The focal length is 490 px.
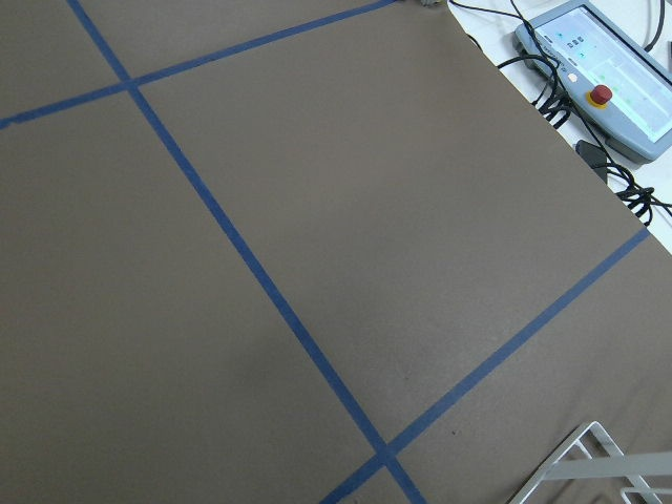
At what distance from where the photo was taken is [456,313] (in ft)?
1.418

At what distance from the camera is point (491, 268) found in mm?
464

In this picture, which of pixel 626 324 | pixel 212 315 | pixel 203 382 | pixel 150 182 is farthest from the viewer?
pixel 626 324

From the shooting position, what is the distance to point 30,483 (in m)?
0.302

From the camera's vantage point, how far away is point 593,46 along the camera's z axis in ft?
2.644

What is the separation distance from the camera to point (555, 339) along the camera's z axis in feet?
1.466

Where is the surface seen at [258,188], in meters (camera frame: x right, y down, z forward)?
(-0.071, -0.056, 0.437)

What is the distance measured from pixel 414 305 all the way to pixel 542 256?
0.510 ft

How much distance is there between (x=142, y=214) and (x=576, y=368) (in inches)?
15.85

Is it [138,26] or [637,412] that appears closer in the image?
[637,412]

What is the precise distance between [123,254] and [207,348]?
0.327 feet

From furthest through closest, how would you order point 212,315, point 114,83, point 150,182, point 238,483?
point 114,83 > point 150,182 > point 212,315 > point 238,483

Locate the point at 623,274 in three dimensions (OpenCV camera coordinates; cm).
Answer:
(29.6, 2.5, 50.2)

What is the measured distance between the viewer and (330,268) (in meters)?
0.420

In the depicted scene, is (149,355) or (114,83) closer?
(149,355)

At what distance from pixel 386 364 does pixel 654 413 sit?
0.848 feet

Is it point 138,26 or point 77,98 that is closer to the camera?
point 77,98

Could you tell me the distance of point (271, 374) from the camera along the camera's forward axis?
0.369 meters

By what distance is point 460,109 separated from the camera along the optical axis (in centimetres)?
54.7

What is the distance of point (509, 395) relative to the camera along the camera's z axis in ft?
1.348

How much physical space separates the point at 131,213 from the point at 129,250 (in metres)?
0.033

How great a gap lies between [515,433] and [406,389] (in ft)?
0.321

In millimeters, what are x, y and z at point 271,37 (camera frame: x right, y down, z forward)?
(-71, -229, 521)
